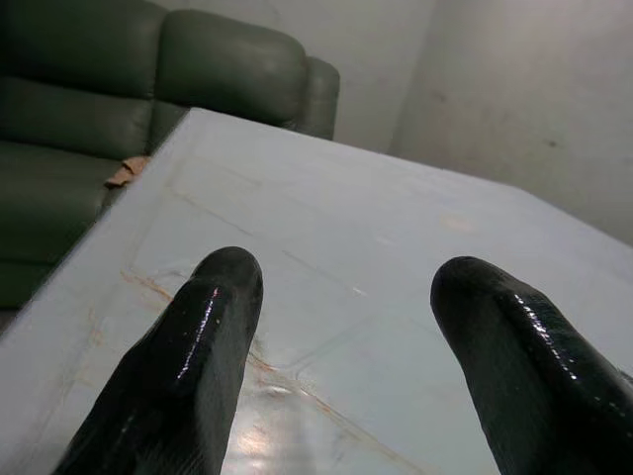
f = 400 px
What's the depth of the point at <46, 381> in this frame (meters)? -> 0.160
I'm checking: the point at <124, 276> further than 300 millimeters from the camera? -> No.
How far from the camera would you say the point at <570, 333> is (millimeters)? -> 66
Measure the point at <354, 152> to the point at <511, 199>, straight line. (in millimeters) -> 332
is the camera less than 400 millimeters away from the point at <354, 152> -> No.
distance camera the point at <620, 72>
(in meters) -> 0.829
